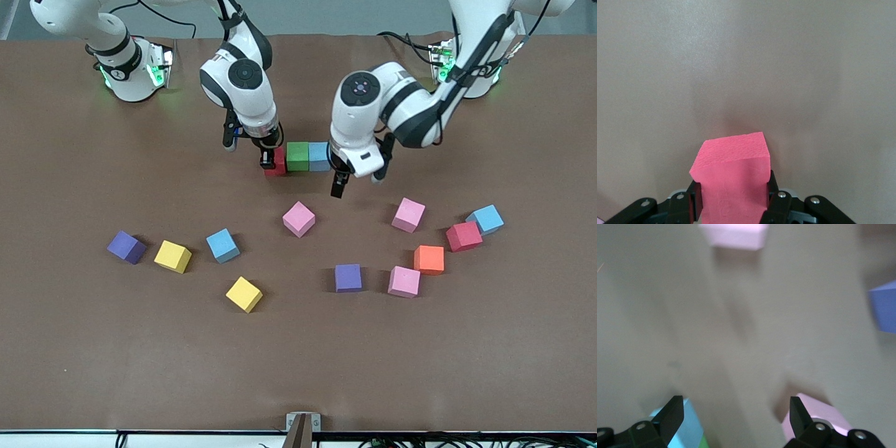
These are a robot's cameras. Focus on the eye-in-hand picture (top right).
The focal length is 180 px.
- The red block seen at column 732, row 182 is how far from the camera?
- It's roughly 0.127 m from the lens.
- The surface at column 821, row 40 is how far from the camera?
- It's roughly 0.169 m from the lens.
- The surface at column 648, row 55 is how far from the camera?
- It's roughly 0.170 m from the lens.
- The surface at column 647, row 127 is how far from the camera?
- It's roughly 0.182 m from the lens.
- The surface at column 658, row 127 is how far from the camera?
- It's roughly 0.182 m from the lens.
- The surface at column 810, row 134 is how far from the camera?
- It's roughly 0.186 m from the lens.
